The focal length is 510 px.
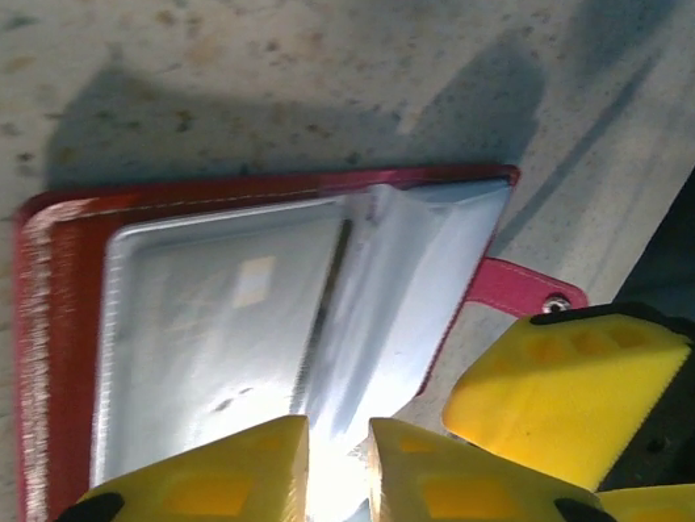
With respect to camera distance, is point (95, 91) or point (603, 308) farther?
point (603, 308)

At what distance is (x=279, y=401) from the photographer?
132mm

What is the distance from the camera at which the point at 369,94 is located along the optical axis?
0.365ft

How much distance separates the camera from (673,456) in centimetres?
15.2

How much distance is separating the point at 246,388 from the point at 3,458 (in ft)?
0.16

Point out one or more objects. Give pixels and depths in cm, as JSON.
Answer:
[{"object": "open card holder", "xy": [54, 309], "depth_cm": 7.4}]

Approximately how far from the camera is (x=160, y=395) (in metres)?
0.10

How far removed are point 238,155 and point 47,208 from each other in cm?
3.6

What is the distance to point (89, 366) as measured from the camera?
0.273 feet

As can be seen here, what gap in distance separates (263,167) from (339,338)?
2.25 inches

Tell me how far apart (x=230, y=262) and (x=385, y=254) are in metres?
0.05

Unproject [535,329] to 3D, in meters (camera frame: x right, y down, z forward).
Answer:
(0.053, 0.019, 0.147)

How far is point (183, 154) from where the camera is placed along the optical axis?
0.278 feet

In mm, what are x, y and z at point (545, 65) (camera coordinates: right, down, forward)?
(64, -63, 166)

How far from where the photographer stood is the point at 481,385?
5.23 inches

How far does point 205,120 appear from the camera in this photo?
0.278 ft

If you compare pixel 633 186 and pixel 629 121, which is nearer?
pixel 629 121

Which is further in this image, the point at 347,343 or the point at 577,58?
the point at 577,58
